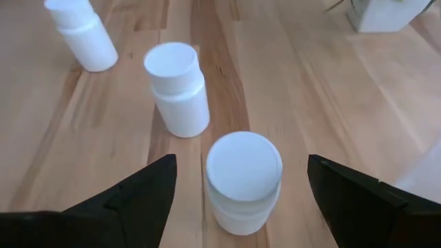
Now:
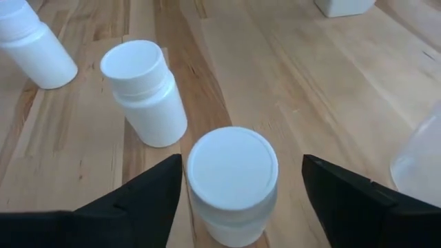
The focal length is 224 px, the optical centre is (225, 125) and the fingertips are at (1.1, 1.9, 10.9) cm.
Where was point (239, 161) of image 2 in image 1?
[249, 161]
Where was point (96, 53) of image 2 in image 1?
[135, 43]
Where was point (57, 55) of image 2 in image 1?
[103, 43]
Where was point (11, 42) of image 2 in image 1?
[67, 29]
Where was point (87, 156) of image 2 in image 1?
[120, 136]
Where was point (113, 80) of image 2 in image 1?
[152, 76]
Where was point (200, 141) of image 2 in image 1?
[219, 141]
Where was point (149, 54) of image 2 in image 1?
[185, 58]
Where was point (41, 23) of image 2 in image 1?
[94, 15]
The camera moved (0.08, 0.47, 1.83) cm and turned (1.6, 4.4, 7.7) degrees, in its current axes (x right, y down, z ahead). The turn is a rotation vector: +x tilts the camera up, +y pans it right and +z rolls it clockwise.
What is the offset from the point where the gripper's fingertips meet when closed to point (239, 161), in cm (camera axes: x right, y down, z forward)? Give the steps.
Same point in image 1: (249, 161)
Lens distortion: small
Corrected for the turn = (249, 161) rotated by (-1.6, -4.4, -7.7) degrees = (237, 165)
Disparity in y = 165 - 161 = 4 px, too small to triangulate
Depth ≈ 8.7 cm
Right of the camera = (x - centre x) * depth / focal length = (239 - 225) * 8.7 / 224 = 0.5 cm
Down from the camera = (y - centre y) * depth / focal length = (161 - 125) * 8.7 / 224 = 1.4 cm
From the fingertips = (right, down, depth) - fingertips = (0.5, 1.4, 8.7) - (1.1, 1.9, 10.9) = (-0.6, -0.5, -2.2) cm
Between the fingers? maybe
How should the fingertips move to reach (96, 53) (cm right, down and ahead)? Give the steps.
Same point in image 1: (135, 43)
Lens distortion: small
Corrected for the turn = (135, 43) rotated by (-1.6, -4.4, -7.7) degrees = (105, 61)
Disparity in x = 105 - 96 = 9 px, too small to triangulate
Depth ≈ 25.6 cm
Right of the camera ≈ -14.9 cm
Down from the camera ≈ -8.3 cm
From the fingertips = (right, down, depth) - fingertips = (-14.9, -8.3, 25.6) - (1.1, 1.9, 10.9) = (-16.0, -10.2, 14.7) cm
Between the fingers? no
